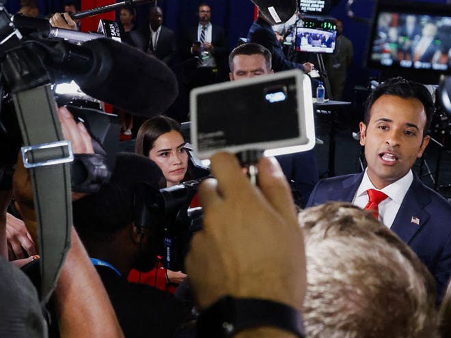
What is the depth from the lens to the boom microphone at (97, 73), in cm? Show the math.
Edge pixels: (33, 43), (174, 101)
Real span across the view ≈ 27.9 cm
Apparent span = √((174 − 33)² + (101 − 43)²) = 152 px
Focal length ≈ 660 px
Depth = focal length × real span / apparent span = 660 × 27.9 / 152 = 121.1 cm
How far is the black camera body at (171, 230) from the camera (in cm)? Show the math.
Edge pixels: (183, 182), (182, 271)
Real span across the view ≈ 23.7 cm
Apparent span = √((183 − 182)² + (271 − 182)²) = 89 px
Depth = focal length × real span / apparent span = 660 × 23.7 / 89 = 175.8 cm
